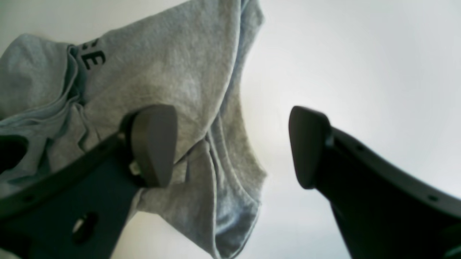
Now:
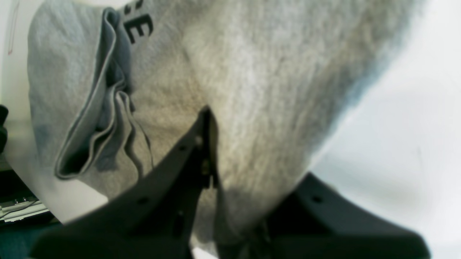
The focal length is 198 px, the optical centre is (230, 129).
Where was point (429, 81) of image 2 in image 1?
[285, 77]
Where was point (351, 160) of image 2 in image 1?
[255, 124]
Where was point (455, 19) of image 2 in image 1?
[292, 47]
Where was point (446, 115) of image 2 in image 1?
[294, 93]
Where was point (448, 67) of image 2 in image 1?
[292, 70]
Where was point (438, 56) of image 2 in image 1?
[287, 65]
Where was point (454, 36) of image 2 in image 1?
[293, 55]
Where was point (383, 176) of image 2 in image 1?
[271, 130]
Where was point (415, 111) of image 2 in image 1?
[281, 93]
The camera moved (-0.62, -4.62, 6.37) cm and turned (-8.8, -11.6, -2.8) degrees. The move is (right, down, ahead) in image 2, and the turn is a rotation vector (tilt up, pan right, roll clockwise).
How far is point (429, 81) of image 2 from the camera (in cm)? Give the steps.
Match in image 1: (285, 77)
Lens distortion: small
With the camera's turn undone = (285, 77) rotated by (8.8, 11.6, 2.8) degrees = (340, 41)
Shift in x = 340 - 429 = -89 px
Pixels from centre = 340 - 230 = 110 px
Depth = (focal length * move right - pixels from centre * move ahead) / shift = (198 * (-0.62) - 110 * 6.37) / (-89) = (-122.76 - 700.7) / (-89) = -823.46 / (-89) = 9.3 cm
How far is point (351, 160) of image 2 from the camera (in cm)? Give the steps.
Match in image 1: (255, 124)
Lens distortion: small
With the camera's turn undone = (255, 124) rotated by (8.8, 11.6, 2.8) degrees = (299, 94)
Shift in y = 94 - 160 = -66 px
Pixels from centre = 94 - 129 = -35 px
Depth = (focal length * move down - pixels from centre * move ahead) / shift = (198 * (-4.62) - (-35) * 6.37) / (-66) = (-914.76 - (-222.95)) / (-66) = -691.81 / (-66) = 10.5 cm
